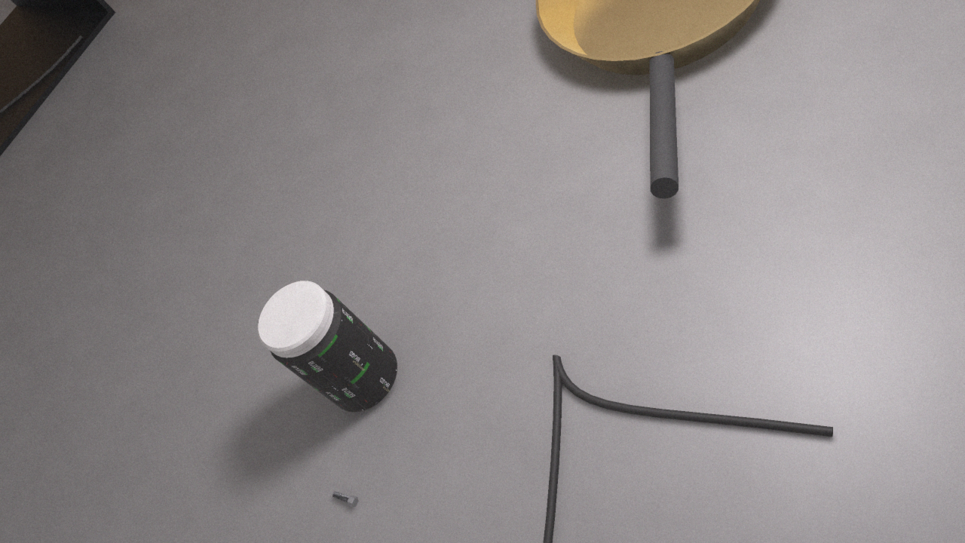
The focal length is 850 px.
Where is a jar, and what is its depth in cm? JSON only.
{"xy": [327, 346], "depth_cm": 65.7}
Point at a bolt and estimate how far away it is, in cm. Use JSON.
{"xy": [344, 498], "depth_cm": 69.3}
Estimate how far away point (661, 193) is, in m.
0.659
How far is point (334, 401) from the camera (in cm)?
72.2
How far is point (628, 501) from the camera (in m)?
0.605
